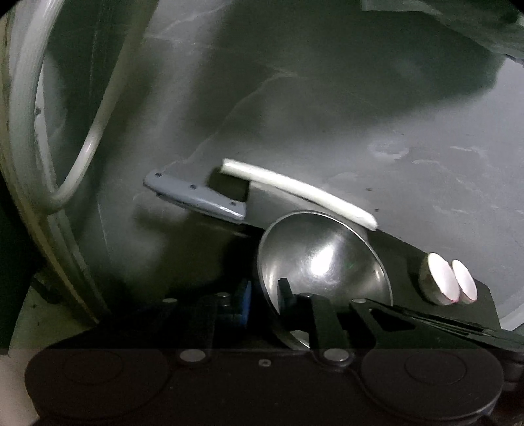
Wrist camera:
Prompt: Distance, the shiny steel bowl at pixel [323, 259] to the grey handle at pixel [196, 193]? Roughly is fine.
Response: Approx. 134 mm.

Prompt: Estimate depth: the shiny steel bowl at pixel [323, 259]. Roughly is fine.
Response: Approx. 211 mm.

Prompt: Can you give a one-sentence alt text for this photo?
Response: A black robotic gripper reaches toward a tilted, shiny round container near a bladed tool and a long white object on a grey surface.

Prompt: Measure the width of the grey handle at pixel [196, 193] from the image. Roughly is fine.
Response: Approx. 25 mm.

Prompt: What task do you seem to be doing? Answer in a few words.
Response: Handling a metal bowl

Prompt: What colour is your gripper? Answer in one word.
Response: Black

